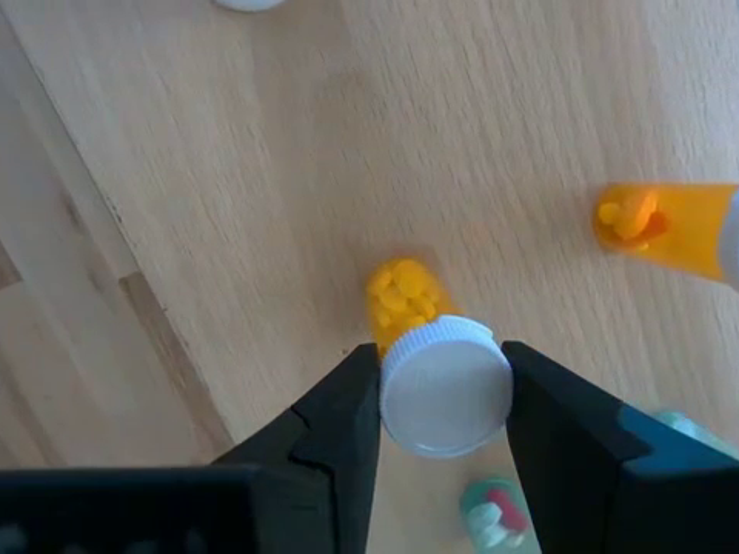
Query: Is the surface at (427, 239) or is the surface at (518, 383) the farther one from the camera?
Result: The surface at (427, 239)
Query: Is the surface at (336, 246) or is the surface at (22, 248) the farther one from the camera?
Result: The surface at (22, 248)
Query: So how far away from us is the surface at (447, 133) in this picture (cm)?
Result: 14.7 cm
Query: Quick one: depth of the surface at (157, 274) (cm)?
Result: 14.5 cm
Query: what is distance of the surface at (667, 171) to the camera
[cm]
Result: 15.6 cm
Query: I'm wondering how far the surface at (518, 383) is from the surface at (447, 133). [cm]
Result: 8.5 cm
